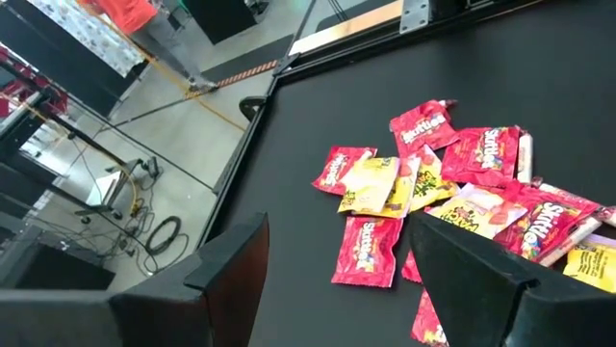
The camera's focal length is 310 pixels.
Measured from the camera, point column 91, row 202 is 8.7 feet away.
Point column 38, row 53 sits 12.2 feet from the camera.
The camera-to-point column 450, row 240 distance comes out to 0.3 feet.
